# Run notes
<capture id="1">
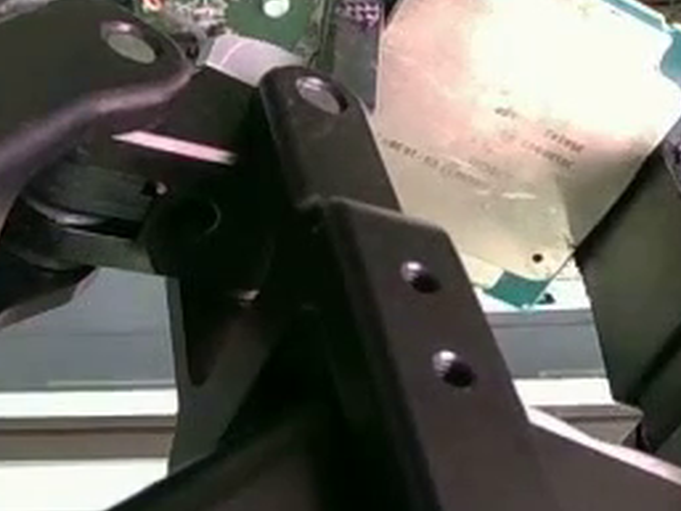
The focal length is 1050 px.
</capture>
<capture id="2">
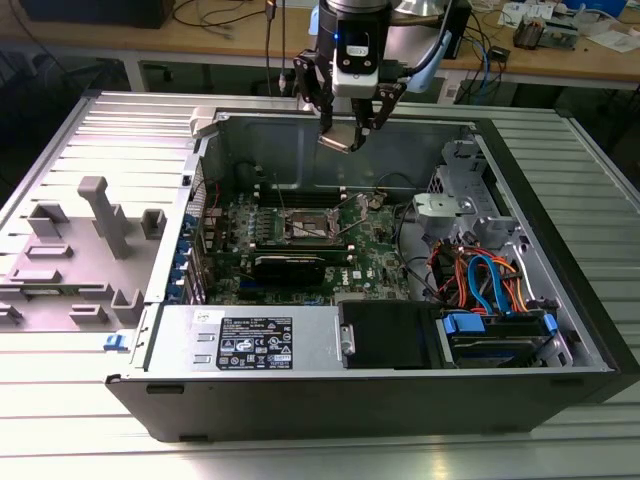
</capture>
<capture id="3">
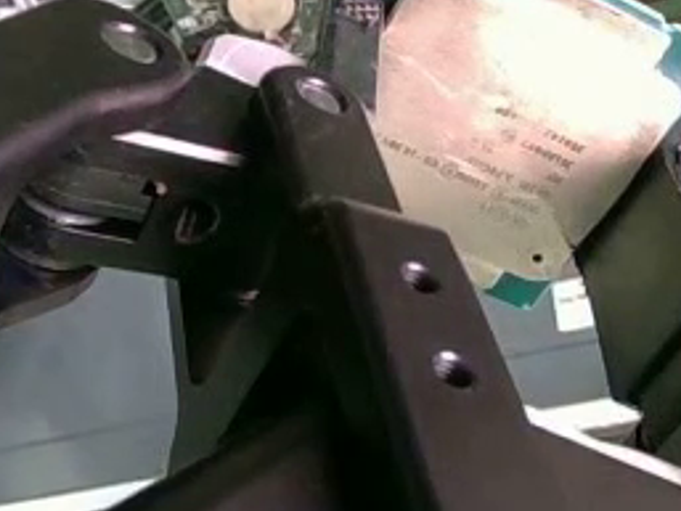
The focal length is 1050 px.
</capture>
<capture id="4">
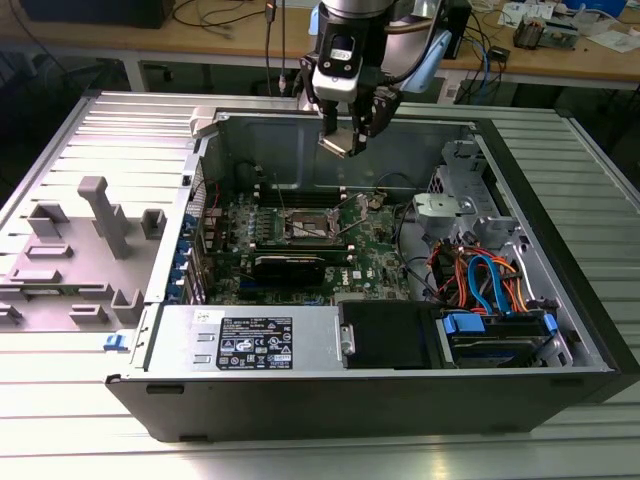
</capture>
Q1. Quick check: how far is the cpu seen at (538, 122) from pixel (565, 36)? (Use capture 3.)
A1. Around 1.3cm.

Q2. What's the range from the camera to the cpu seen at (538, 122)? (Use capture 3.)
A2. Around 14.5cm.

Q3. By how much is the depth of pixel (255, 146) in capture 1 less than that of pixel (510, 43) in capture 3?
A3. 2.5cm.

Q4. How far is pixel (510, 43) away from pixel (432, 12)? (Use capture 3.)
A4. Around 1.1cm.

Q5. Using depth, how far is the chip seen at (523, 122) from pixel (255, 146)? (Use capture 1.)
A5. Around 4.8cm.

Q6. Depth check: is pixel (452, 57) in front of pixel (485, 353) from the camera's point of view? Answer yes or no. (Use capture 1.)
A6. No.

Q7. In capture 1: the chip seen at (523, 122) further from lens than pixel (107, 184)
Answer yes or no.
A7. Yes.

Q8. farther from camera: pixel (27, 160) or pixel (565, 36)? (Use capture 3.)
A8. Pixel (565, 36).

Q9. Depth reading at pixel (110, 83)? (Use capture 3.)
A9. Around 10.2cm.

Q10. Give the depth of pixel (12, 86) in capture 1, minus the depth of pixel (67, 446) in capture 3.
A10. -15.1cm.

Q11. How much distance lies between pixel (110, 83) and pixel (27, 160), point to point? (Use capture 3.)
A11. Around 1.4cm.

